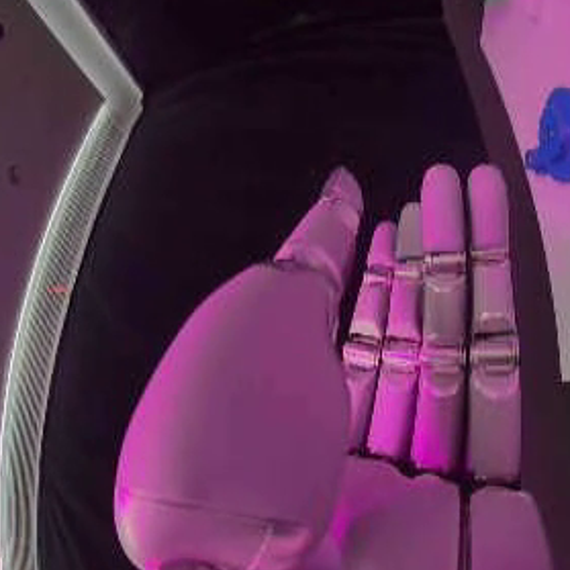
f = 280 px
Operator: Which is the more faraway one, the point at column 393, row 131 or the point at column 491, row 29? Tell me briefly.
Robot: The point at column 393, row 131 is deeper.
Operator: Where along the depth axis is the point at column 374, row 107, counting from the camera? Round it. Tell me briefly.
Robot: Around 0.73 m.
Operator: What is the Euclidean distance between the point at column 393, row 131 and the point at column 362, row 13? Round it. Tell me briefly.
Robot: 0.49 m
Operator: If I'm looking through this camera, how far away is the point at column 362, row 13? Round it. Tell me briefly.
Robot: Looks like 0.82 m.
